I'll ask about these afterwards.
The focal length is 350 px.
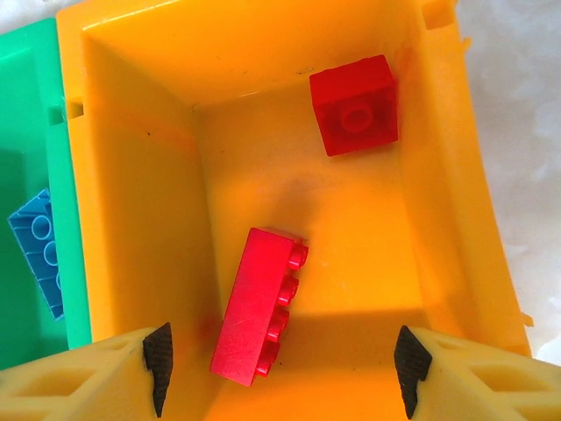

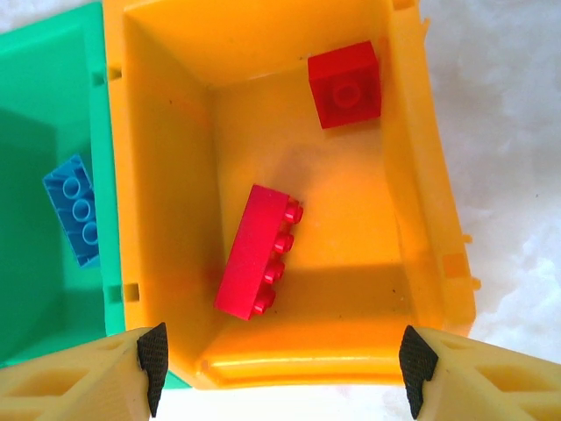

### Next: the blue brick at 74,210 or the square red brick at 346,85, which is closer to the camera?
The square red brick.

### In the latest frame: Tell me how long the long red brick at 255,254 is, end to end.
6.4 centimeters.

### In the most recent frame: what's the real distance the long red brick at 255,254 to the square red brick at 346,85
9.3 centimeters.

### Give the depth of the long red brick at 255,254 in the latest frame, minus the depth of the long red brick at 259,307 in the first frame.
2.5 centimeters.

